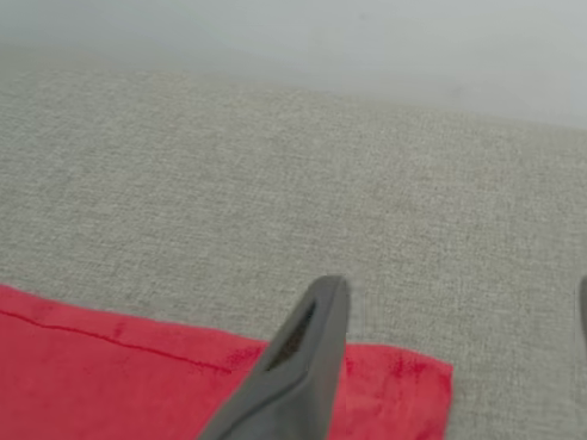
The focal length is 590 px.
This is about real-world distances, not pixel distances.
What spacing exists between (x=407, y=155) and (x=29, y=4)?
1.533ft

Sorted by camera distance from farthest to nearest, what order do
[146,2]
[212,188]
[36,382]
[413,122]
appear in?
1. [146,2]
2. [413,122]
3. [212,188]
4. [36,382]

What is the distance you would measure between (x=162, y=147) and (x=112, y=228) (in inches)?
2.42

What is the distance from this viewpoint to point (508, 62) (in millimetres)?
488

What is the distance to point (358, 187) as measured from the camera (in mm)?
273

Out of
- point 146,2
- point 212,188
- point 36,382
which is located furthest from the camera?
point 146,2

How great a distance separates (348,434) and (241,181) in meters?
0.14

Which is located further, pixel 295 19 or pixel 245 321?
pixel 295 19

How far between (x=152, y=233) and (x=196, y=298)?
0.04 m

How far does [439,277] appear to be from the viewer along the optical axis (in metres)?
0.22

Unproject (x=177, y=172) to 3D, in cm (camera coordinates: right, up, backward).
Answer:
(-5.0, 2.1, -28.8)

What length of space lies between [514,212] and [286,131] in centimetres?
12.8

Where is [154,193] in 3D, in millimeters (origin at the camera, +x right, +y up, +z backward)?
(-57, 11, -275)

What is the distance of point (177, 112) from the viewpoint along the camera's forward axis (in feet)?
1.10

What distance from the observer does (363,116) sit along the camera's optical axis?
13.26 inches

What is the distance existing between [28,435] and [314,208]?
13.0 centimetres

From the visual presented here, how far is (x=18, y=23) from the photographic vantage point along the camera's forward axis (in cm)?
64.3

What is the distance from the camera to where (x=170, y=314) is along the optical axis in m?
0.22

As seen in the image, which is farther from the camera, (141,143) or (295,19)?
(295,19)

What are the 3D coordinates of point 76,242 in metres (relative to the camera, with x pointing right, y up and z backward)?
(-0.080, -0.009, -0.253)

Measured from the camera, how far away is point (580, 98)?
482 millimetres

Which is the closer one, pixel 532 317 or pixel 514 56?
pixel 532 317

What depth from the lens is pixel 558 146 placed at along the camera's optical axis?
0.30 m
